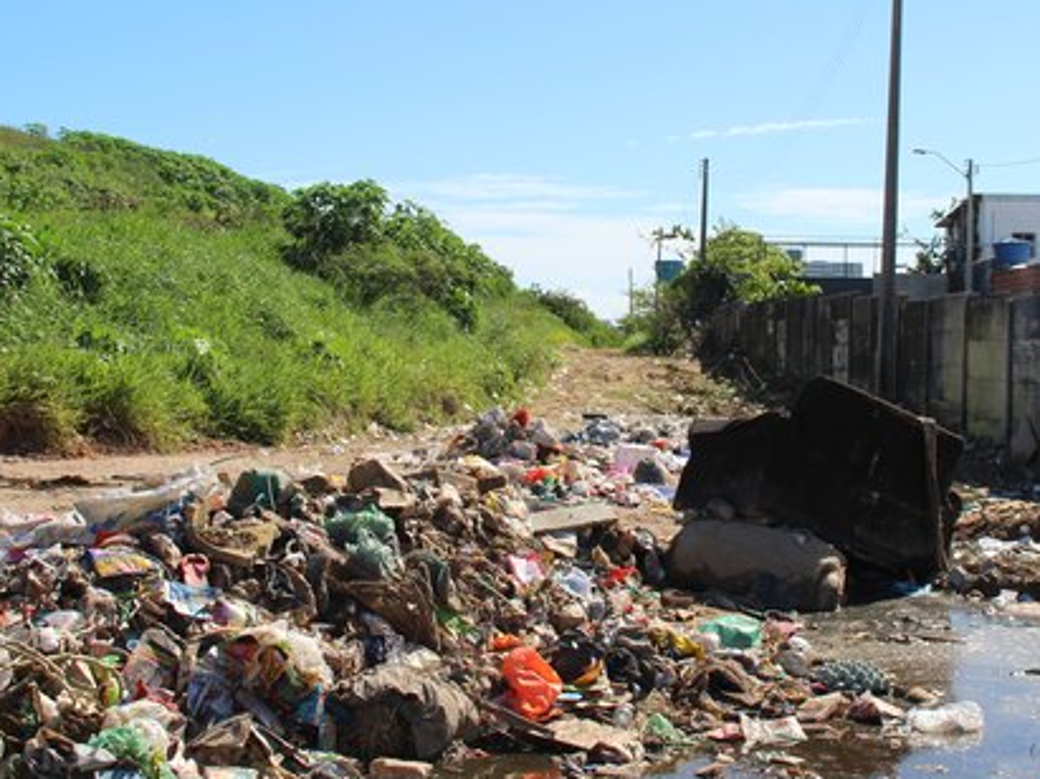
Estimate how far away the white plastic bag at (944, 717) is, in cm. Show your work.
Edges: (905, 720), (984, 718)
Real span ≈ 33.7 cm
Apparent span = sqrt((984 - 905)^2 + (720 - 718)^2) = 79 px
Focal length ≈ 1380 px
Depth = focal length * real span / apparent span = 1380 * 33.7 / 79 = 588.7 cm
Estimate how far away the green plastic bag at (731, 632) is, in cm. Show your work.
Edges: (699, 625), (763, 636)
Real span ≈ 33.7 cm
Apparent span = sqrt((763 - 699)^2 + (636 - 625)^2) = 65 px
Depth = focal length * real span / apparent span = 1380 * 33.7 / 65 = 715.5 cm
